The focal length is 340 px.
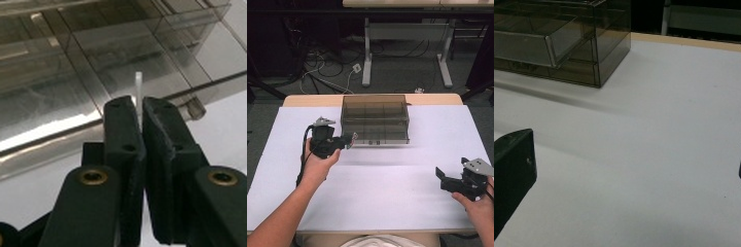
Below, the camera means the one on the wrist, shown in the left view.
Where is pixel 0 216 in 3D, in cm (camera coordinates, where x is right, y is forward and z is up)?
(-7.8, 21.4, -5.9)

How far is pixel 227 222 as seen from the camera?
6.2cm

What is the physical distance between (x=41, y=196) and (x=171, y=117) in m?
0.16

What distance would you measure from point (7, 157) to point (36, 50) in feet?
0.27

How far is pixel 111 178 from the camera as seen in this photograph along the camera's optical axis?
75mm

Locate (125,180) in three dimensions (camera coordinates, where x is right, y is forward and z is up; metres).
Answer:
(0.000, 0.083, -0.014)

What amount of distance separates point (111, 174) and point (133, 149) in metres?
0.01

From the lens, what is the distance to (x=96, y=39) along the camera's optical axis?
21.9 centimetres

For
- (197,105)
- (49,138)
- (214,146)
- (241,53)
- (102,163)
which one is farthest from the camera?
(214,146)

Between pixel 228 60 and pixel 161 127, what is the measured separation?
19.6 centimetres

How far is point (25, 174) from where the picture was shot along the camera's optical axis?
0.770 feet

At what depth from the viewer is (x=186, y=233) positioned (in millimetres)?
83

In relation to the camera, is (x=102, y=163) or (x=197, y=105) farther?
(x=197, y=105)

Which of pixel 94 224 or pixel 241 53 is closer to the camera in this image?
pixel 94 224

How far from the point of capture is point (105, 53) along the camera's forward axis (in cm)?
22.7

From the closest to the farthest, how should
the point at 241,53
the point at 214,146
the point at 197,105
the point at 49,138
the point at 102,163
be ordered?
the point at 102,163
the point at 49,138
the point at 197,105
the point at 241,53
the point at 214,146

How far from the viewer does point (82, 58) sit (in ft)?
0.72

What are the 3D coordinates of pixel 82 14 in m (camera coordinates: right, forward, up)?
(-0.026, 0.210, 0.067)

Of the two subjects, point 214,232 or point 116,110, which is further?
point 116,110

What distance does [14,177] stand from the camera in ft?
0.76

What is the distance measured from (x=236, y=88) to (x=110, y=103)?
0.475ft

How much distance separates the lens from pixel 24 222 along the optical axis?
0.22 metres

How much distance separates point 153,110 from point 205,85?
0.326 feet
